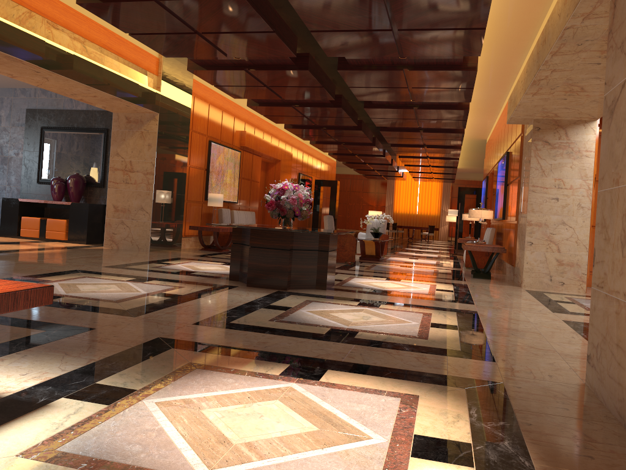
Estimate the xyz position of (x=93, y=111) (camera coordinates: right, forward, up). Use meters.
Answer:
(-4.98, 12.28, 2.30)

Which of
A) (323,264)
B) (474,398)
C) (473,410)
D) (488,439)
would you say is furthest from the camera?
(323,264)

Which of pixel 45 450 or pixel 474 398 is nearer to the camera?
pixel 45 450

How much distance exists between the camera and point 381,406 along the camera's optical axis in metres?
2.69

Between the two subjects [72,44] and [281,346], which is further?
[72,44]

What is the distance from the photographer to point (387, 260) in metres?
12.9

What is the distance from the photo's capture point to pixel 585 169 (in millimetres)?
8570

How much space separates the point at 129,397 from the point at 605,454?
2132mm

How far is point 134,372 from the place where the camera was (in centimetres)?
296

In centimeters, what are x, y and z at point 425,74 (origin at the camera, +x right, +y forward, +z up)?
(179, 861, 220)

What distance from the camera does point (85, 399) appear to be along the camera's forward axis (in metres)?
2.51

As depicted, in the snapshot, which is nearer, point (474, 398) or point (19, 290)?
point (19, 290)

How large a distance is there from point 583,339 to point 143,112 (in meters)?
8.85

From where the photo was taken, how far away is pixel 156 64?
420 inches

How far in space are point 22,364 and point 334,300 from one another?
3.60 metres

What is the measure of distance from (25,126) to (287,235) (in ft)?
30.1

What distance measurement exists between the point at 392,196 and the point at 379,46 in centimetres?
2659

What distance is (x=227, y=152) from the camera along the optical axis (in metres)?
14.1

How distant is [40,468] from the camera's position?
184 cm

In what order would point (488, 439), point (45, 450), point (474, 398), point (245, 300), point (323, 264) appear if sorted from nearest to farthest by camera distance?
point (45, 450) → point (488, 439) → point (474, 398) → point (245, 300) → point (323, 264)

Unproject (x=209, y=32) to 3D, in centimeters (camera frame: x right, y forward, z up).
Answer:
(-139, 732, 244)

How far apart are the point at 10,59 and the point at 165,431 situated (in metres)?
6.75

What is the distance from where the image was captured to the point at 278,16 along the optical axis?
23.6 feet
